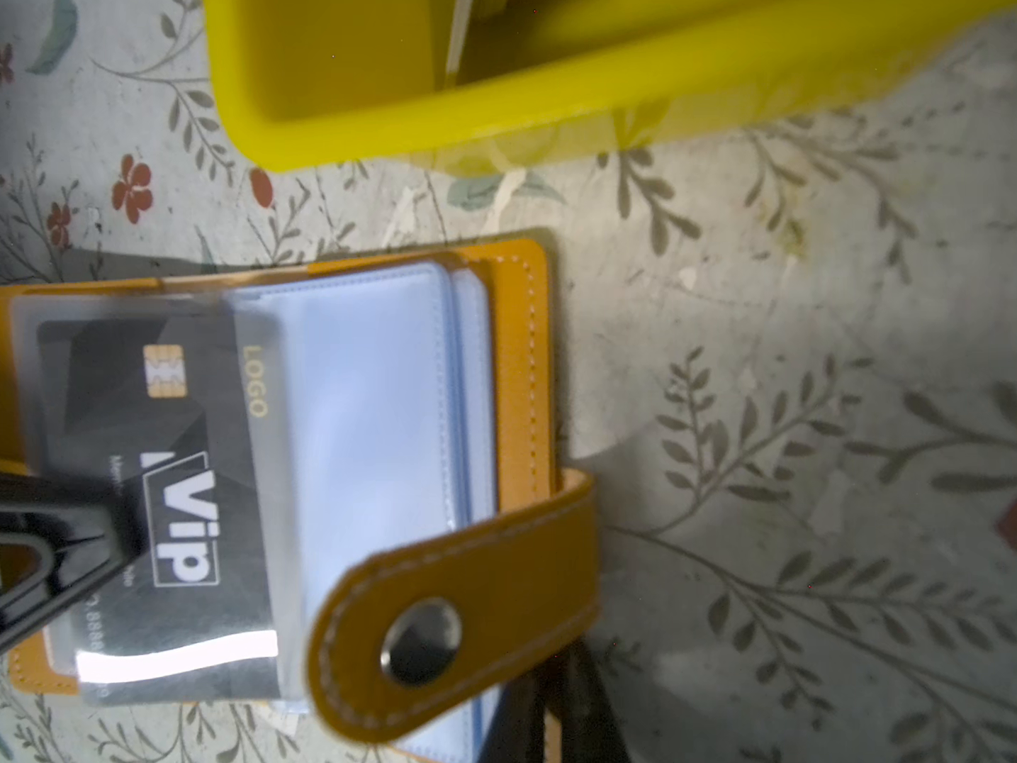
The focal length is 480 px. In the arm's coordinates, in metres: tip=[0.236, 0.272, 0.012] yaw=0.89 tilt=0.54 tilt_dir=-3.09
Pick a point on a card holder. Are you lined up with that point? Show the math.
Card holder: pixel (525, 364)
Going straight down, the gripper lands at: (557, 659)
Error right in the picture ≈ -0.004 m
Error up in the picture ≈ 0.056 m
Picture right, in the arm's axes = (cos(yaw), sin(yaw)) = (cos(0.89), sin(0.89)) = (0.629, 0.777)
Picture up, in the arm's axes = (-sin(yaw), cos(yaw)) = (-0.777, 0.629)
Move = error right * picture right + error up * picture up = -0.004 * (0.629, 0.777) + 0.056 * (-0.777, 0.629) = (-0.046, 0.032) m
Target = tip + move = (0.236, 0.272) + (-0.046, 0.032) = (0.190, 0.304) m
Distance to move = sqrt((-0.046)^2 + 0.032^2) = 0.056 m
Lined up (within 0.02 m)? 0.056 >= 0.02, so no
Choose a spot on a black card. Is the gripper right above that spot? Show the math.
Black card: pixel (194, 437)
Going straight down, the gripper lands at: (557, 659)
Error right in the picture ≈ -0.085 m
Error up in the picture ≈ 0.040 m
Picture right, in the arm's axes = (cos(yaw), sin(yaw)) = (cos(0.89), sin(0.89)) = (0.629, 0.777)
Picture up, in the arm's axes = (-sin(yaw), cos(yaw)) = (-0.777, 0.629)
Move = error right * picture right + error up * picture up = -0.085 * (0.629, 0.777) + 0.040 * (-0.777, 0.629) = (-0.085, -0.041) m
Target = tip + move = (0.236, 0.272) + (-0.085, -0.041) = (0.151, 0.231) m
Distance to move = sqrt((-0.085)^2 + (-0.041)^2) = 0.094 m
Lined up (within 0.02 m)? 0.094 >= 0.02, so no
